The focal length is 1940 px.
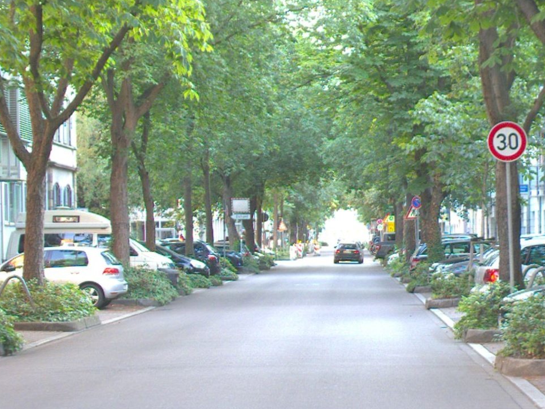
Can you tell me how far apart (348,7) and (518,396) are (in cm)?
3265

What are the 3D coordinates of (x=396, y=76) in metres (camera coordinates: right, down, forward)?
(3.55, -3.65, 55.54)

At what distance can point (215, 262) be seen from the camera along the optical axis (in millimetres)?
66690

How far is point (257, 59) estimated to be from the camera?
48738mm

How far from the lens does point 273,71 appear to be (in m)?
58.9

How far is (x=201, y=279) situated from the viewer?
57286mm

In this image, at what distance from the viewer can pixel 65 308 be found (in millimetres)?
34724

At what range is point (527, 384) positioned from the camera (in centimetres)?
1987

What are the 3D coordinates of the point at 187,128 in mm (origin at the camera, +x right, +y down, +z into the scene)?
(-2638, -2356, 60571)

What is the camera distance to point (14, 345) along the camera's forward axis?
27056 millimetres

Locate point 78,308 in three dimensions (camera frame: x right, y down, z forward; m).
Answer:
(-3.48, 1.85, 34.90)

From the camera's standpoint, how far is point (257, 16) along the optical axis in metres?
46.3

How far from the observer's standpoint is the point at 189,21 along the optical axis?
3804 cm
